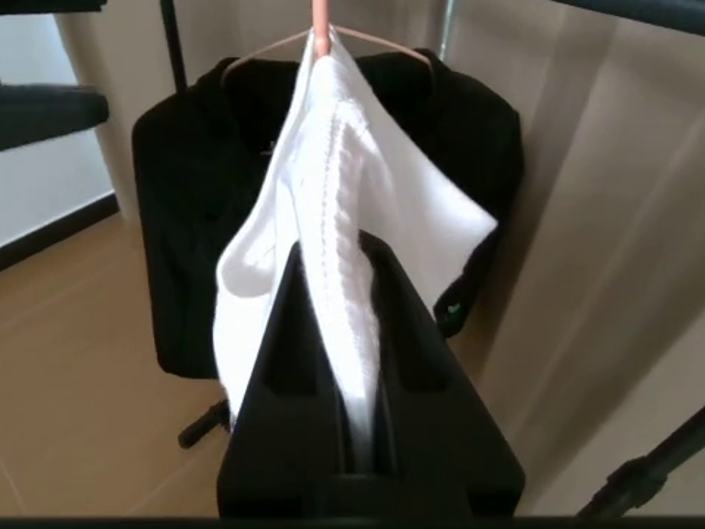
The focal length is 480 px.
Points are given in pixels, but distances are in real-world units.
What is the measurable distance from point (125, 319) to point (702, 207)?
1.494 metres

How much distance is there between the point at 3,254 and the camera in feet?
5.102

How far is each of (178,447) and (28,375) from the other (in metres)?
0.532

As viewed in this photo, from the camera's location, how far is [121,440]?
3.923 feet

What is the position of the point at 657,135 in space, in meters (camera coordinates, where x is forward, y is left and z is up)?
(0.464, -0.283, 0.120)

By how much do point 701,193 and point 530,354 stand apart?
35.5 centimetres

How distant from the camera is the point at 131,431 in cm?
121.6

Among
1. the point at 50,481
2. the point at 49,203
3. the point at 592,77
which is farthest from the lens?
the point at 49,203

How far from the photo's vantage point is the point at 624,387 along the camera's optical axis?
654 millimetres

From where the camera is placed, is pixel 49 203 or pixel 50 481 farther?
pixel 49 203

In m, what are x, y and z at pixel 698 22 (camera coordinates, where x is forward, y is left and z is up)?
(0.245, -0.169, 0.118)

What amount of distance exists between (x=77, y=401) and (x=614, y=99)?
1406 millimetres

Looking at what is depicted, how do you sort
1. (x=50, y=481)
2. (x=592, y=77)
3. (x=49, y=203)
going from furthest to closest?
(x=49, y=203) > (x=50, y=481) > (x=592, y=77)

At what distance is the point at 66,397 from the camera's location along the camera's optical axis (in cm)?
126.2

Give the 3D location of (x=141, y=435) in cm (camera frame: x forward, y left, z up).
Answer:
(121.2, 56.8, -46.4)

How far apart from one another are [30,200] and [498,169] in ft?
5.424

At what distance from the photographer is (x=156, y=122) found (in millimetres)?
466

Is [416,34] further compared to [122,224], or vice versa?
[122,224]

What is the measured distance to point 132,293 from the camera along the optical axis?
5.121 feet

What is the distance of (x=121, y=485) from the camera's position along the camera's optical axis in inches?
43.81

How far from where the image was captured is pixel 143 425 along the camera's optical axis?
1.233 metres

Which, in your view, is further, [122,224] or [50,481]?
[122,224]

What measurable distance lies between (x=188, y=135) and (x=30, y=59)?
130.3 cm
